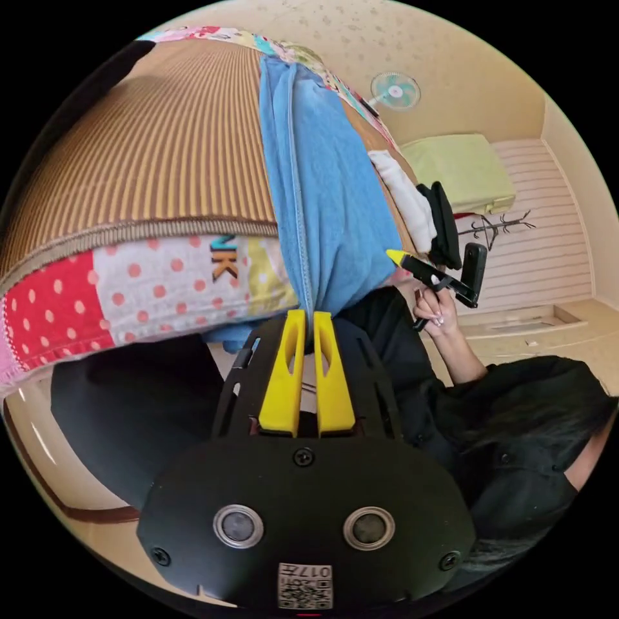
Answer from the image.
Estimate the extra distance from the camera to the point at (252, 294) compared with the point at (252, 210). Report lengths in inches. 1.1
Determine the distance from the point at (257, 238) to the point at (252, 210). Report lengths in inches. 1.0
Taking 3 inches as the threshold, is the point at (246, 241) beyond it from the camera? yes
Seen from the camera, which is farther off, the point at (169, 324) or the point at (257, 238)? point at (257, 238)
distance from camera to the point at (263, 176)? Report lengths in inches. 5.6
